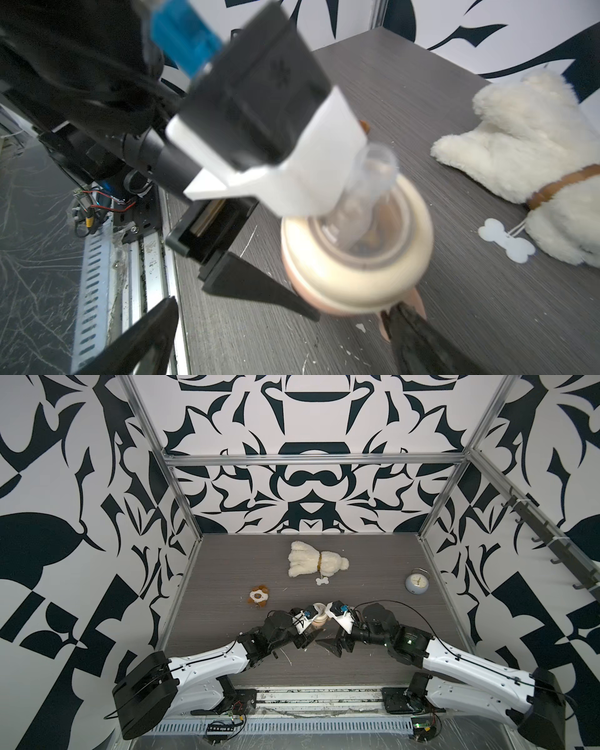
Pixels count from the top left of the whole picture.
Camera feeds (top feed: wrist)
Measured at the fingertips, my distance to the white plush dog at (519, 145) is 34 centimeters.
